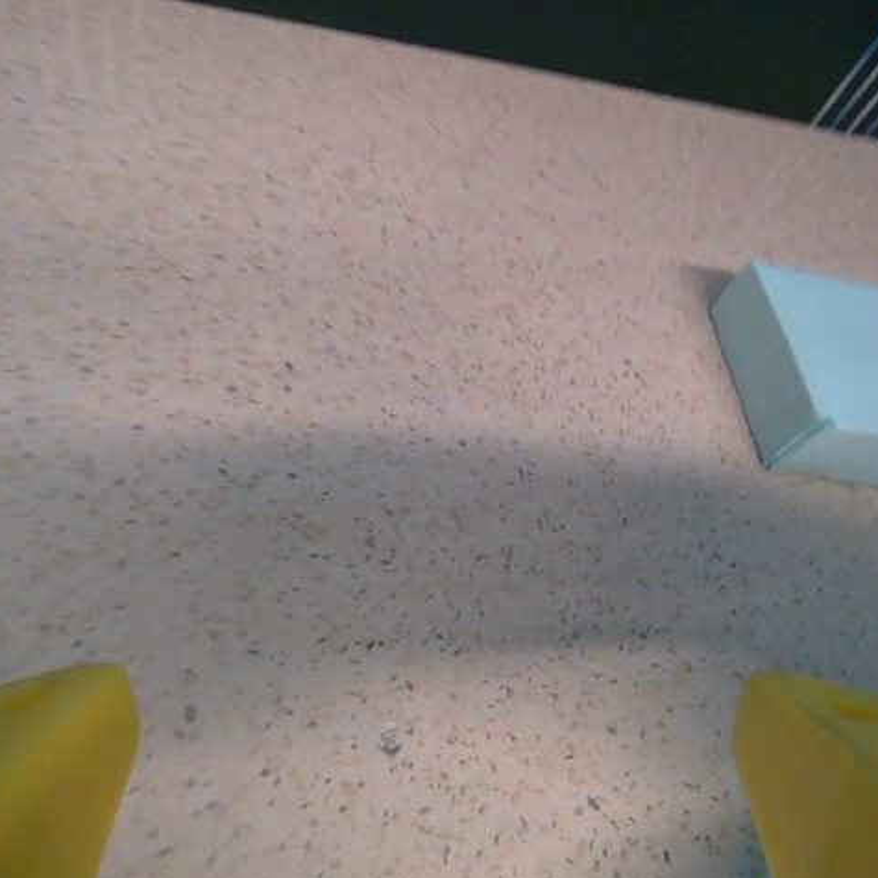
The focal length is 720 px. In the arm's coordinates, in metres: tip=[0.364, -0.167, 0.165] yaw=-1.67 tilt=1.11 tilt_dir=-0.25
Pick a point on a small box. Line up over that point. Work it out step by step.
Small box: at (875, 387)
Where the gripper would land: (280, 839)
Offset right in the picture ≈ 0.249 m
Offset up in the picture ≈ 0.196 m
Picture right, in the arm's axes = (cos(yaw), sin(yaw)) = (cos(-1.67), sin(-1.67)) = (-0.099, -0.995)
Picture up, in the arm's axes = (-sin(yaw), cos(yaw)) = (0.995, -0.099)
Move = offset right × picture right + offset up × picture up = 0.249 × (-0.099, -0.995) + 0.196 × (0.995, -0.099) = (0.170, -0.267) m
Goal = tip + move = (0.364, -0.167) + (0.170, -0.267) = (0.534, -0.434) m
Length of the move = √(0.170² + (-0.267)²) = 0.317 m
Lined up before moving (within 0.02 m)? 0.317 ≥ 0.02, so no
